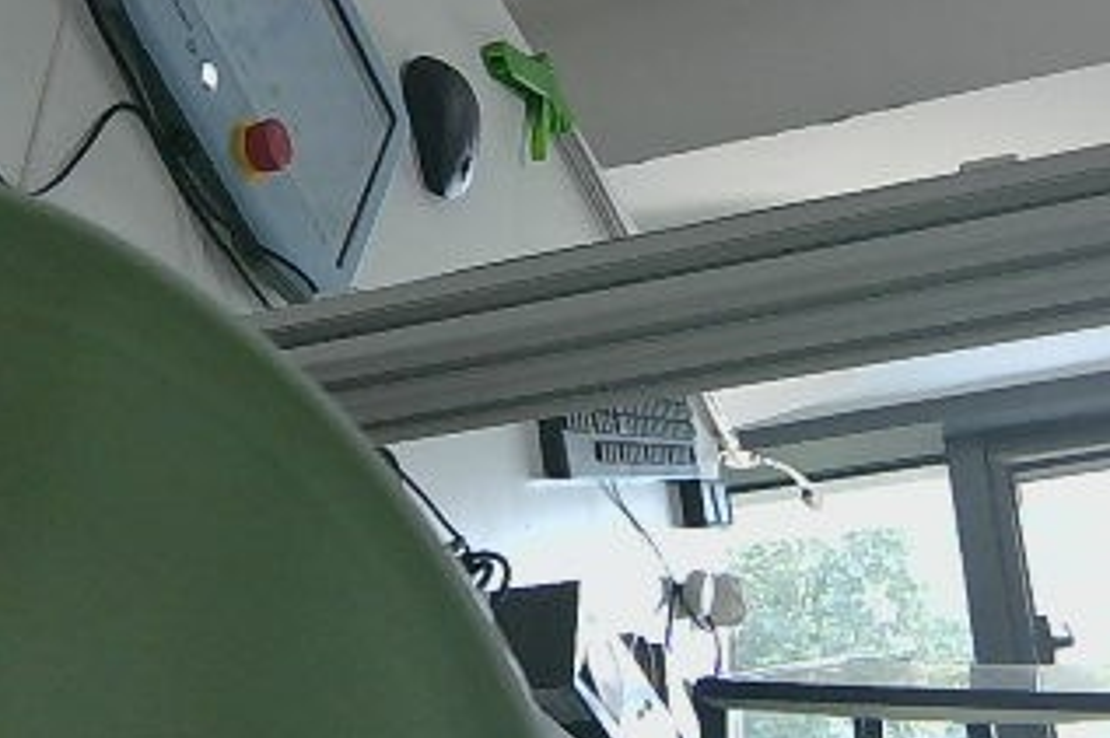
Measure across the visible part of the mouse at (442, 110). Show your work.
True span ≈ 10.4 cm
Edges: (432, 57), (459, 195)
Apparent span = √((459 - 432)² + (195 - 57)²) = 141 px
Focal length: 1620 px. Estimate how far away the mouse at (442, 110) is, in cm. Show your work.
Distance = focal length × true span / apparent span = 1620 × 10.4 / 141 = 119.5 cm
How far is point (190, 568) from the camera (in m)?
0.210
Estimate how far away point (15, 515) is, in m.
0.209
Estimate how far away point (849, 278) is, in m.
0.501
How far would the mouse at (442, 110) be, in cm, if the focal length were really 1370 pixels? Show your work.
Distance = focal length × true span / apparent span = 1370 × 10.4 / 141 = 101.0 cm
